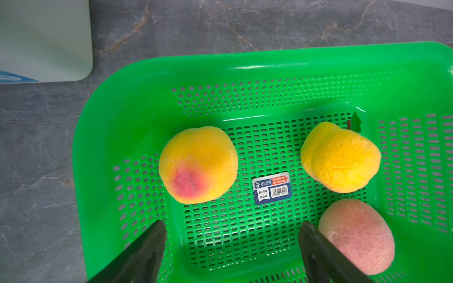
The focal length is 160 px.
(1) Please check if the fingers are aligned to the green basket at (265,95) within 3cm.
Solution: No.
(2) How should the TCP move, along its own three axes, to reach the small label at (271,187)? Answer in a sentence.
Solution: You'd move 5.9cm to the right, 6.7cm down and 10.7cm forward.
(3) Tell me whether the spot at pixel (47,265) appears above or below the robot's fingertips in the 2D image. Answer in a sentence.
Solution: In the 2D image, the spot at pixel (47,265) is below the robot's fingertips.
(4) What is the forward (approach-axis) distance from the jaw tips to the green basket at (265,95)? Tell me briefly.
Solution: 11.4cm.
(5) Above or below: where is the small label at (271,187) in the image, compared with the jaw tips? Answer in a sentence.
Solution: In the image, the small label at (271,187) is above the jaw tips.
